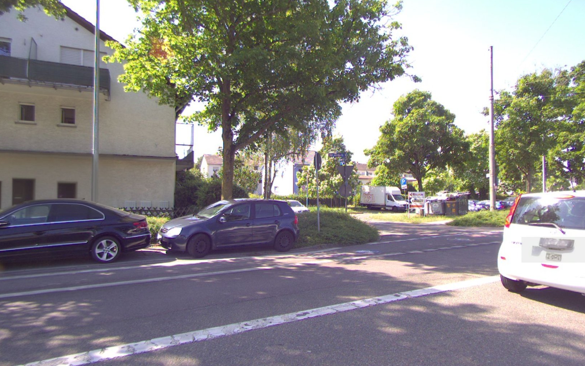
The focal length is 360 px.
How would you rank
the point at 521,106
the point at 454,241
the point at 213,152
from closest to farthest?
the point at 454,241, the point at 213,152, the point at 521,106

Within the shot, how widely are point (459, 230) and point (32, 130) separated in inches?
764

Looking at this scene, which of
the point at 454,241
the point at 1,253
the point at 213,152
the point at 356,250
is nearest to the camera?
the point at 1,253

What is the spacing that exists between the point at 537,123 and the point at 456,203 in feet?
33.3

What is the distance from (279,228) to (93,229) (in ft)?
16.0

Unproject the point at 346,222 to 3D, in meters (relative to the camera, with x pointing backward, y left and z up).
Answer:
(-13.74, -2.07, -1.45)

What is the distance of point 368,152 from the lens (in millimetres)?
28457

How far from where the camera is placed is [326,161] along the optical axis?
146 ft

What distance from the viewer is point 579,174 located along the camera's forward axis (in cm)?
3098

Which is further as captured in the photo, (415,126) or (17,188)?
(415,126)

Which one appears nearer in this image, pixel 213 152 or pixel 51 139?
pixel 213 152

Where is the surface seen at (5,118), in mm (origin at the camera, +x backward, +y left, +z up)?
(-15175, 12637, 2712)

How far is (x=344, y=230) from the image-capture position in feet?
41.4

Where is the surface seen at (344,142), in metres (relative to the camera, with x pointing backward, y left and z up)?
(-46.96, -6.80, 5.09)

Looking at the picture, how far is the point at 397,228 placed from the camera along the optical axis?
17.6 meters

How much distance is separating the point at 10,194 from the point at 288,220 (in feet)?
43.3

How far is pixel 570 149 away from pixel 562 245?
1231 inches

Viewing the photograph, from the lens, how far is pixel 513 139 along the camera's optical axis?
25165 millimetres

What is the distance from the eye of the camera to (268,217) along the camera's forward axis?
405 inches

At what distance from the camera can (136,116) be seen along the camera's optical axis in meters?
17.5

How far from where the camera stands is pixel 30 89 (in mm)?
15383

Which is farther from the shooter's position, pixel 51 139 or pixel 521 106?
pixel 521 106

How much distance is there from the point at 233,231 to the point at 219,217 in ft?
1.90
